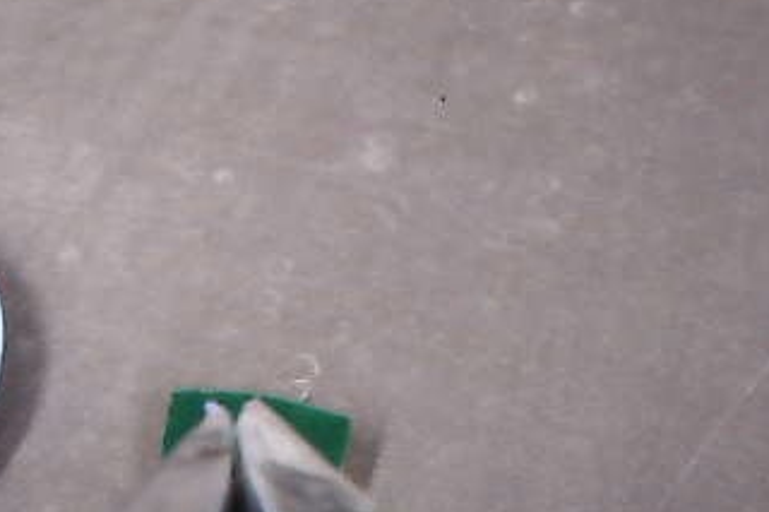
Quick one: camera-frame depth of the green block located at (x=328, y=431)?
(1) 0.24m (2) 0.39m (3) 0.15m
(2) 0.39m
